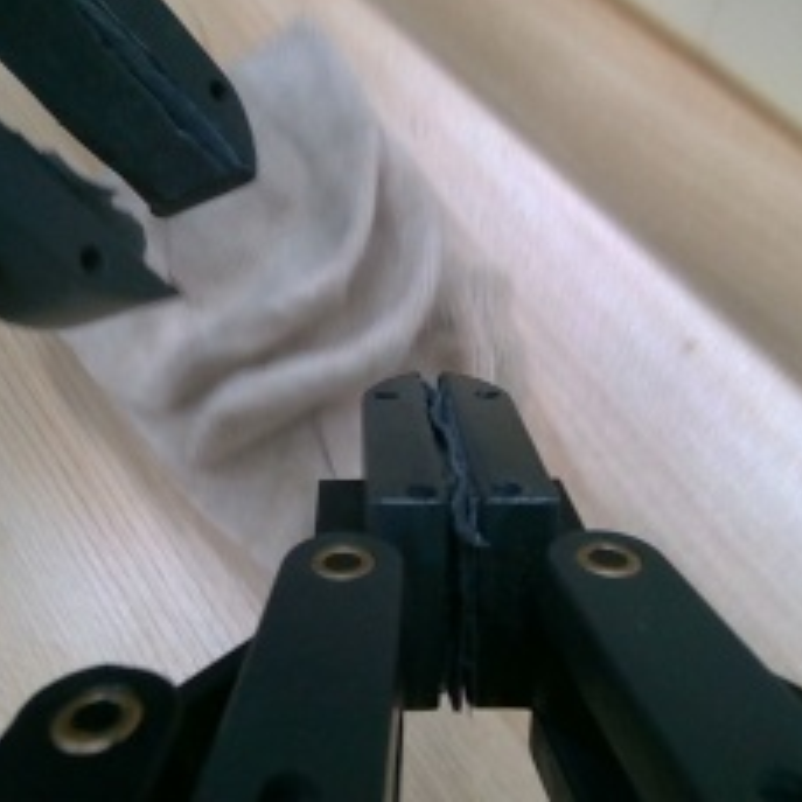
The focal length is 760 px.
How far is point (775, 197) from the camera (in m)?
0.17
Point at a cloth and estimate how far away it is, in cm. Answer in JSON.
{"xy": [334, 302], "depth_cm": 14.8}
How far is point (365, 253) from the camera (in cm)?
15.4
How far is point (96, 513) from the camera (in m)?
0.16
